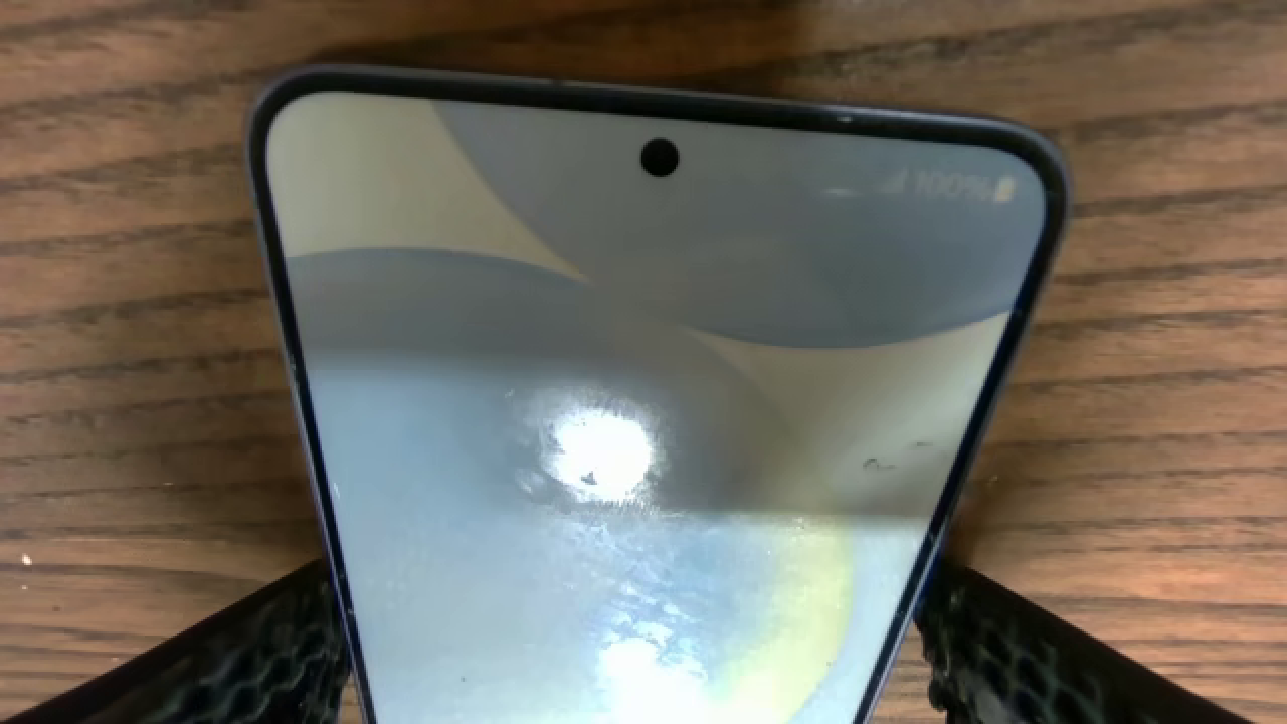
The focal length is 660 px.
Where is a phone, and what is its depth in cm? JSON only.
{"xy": [654, 302], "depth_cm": 7.0}
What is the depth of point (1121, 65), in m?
0.06
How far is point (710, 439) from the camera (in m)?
0.08
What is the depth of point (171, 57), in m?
0.06
